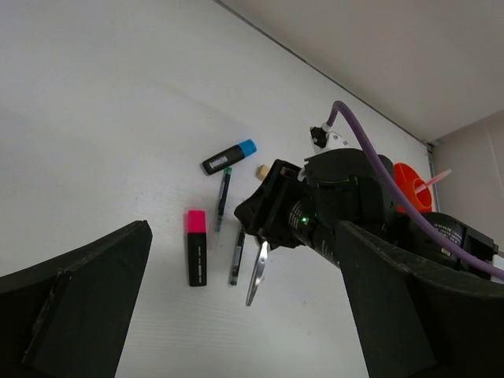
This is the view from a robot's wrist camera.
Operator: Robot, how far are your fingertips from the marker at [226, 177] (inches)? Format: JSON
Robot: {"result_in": 13.7}
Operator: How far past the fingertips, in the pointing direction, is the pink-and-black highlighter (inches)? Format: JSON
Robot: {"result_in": 6.1}
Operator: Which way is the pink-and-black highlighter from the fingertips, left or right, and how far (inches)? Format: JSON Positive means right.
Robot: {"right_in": -2.9}
